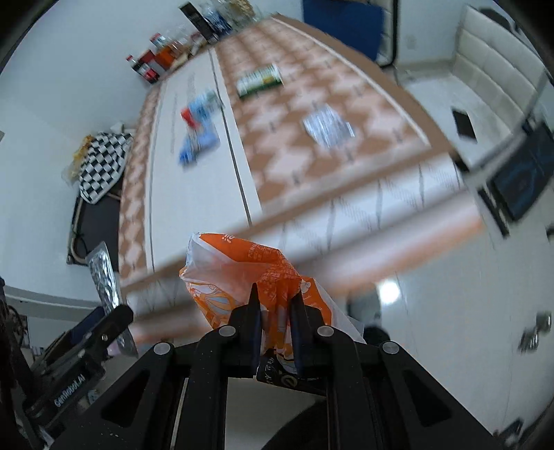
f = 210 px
### how about the orange plastic bag at 239,273, is it farther than 3.2 inches from the camera
Yes.

### Quick one: depth of pixel 136,337? Round it. Reply in plain English.
Pixel 136,337 appears at a camera distance of 14 inches.

### From the camera's point of view, is pixel 232,172 or pixel 313,346 farther away? Reply in plain English.
In terms of distance to the camera, between pixel 313,346 and pixel 232,172 the larger belongs to pixel 232,172.

### Is pixel 159,272 or is pixel 448,233 the farther one from the camera? Reply in plain English.
Looking at pixel 159,272 and pixel 448,233, the one further back is pixel 159,272.

### What is the distance between pixel 232,172 and the orange plastic bag at 239,273, measured point to point? Round it. Reply in plain English.
The 3D distance between pixel 232,172 and the orange plastic bag at 239,273 comes to 10 inches.

